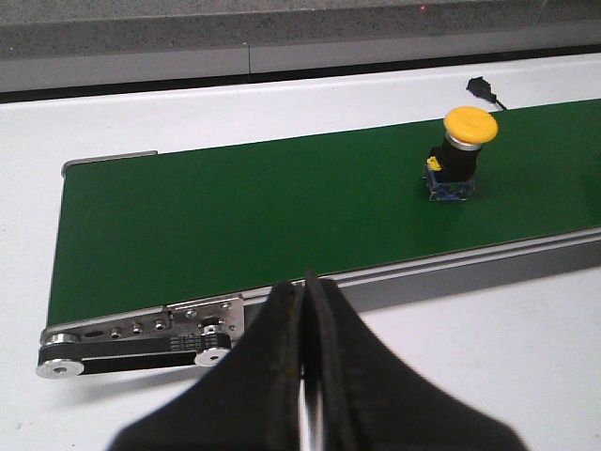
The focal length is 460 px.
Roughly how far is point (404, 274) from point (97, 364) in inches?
8.81

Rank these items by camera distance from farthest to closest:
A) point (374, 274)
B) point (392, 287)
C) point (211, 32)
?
point (211, 32)
point (392, 287)
point (374, 274)

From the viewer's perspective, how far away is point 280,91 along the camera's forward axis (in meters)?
0.580

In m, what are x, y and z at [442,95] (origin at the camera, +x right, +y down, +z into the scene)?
(0.180, -0.139, 0.589)

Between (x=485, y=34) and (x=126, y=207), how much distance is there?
0.507 metres

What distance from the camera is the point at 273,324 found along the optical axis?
9.1 cm

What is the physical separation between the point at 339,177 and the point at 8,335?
29.4 cm

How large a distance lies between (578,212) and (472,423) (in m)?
0.382

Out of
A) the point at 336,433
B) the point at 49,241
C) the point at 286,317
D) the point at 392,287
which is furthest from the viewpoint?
the point at 49,241

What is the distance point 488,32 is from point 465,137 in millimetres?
350

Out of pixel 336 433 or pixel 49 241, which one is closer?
pixel 336 433

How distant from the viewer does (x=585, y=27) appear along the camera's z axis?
25.07 inches

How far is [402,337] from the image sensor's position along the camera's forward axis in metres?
0.379

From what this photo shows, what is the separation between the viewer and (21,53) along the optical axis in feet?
1.650

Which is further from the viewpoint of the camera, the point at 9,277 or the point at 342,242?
the point at 9,277

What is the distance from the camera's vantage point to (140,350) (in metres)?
0.305

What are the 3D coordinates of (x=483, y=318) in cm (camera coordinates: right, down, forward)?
(15.4, 9.7, 39.3)

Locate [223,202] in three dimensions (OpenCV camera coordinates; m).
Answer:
(-0.064, -0.002, 0.375)

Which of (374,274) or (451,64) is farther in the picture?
(451,64)

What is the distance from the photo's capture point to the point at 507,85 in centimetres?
60.8

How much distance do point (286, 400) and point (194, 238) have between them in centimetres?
29.5

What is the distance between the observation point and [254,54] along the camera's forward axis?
0.564m

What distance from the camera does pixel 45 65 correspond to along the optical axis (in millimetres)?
522
